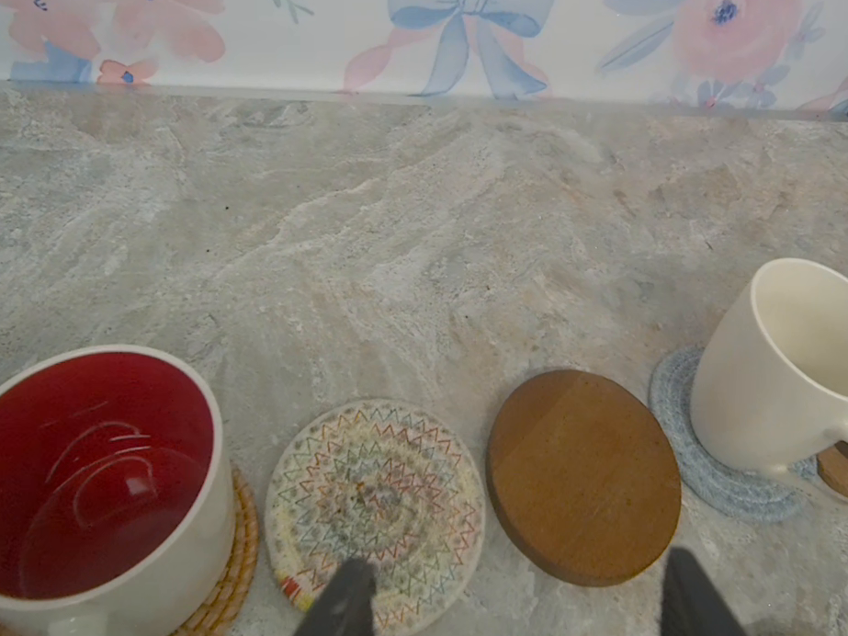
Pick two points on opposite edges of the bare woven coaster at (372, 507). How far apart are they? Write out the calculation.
Real size ~ 10.7 cm
Opposite edges: (271, 474), (480, 553)
Apparent size = sqrt((480 - 271)**2 + (553 - 474)**2) = 223 px
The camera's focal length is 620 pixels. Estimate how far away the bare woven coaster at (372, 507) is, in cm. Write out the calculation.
Distance = focal length * real size / apparent size = 620 * 10.7 / 223 = 29.7 cm
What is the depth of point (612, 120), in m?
0.576
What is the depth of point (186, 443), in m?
0.269
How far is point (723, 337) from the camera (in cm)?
33.2
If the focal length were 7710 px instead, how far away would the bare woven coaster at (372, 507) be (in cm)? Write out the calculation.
Distance = focal length * real size / apparent size = 7710 * 10.7 / 223 = 369.9 cm
